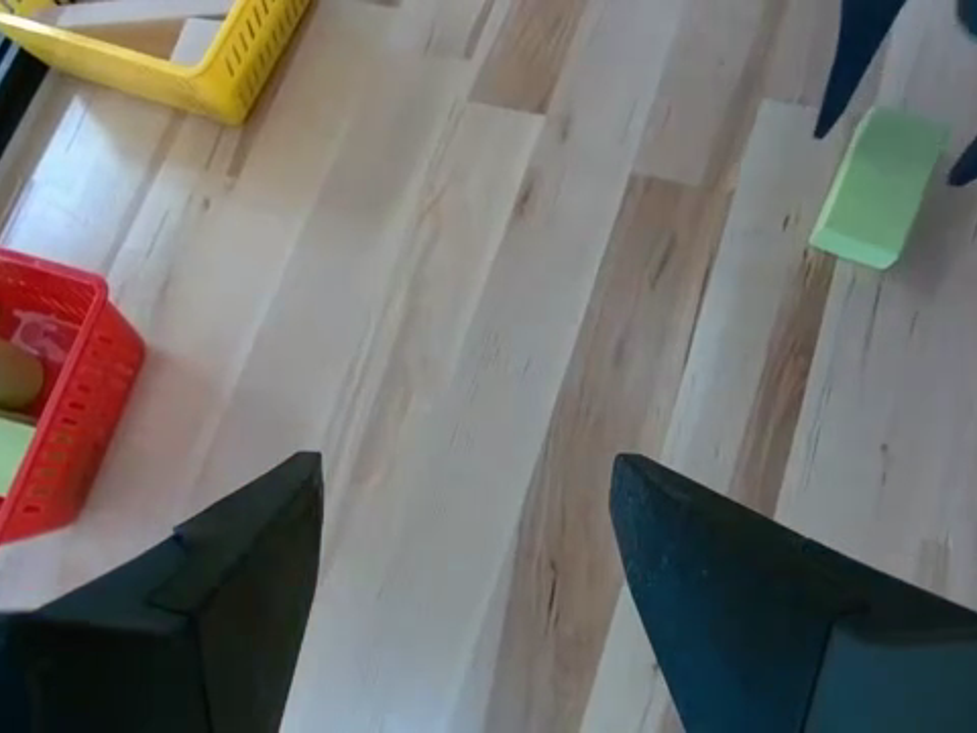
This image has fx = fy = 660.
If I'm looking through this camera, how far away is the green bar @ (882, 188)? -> 25.4cm.
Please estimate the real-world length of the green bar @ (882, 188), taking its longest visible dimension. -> 6.2cm.
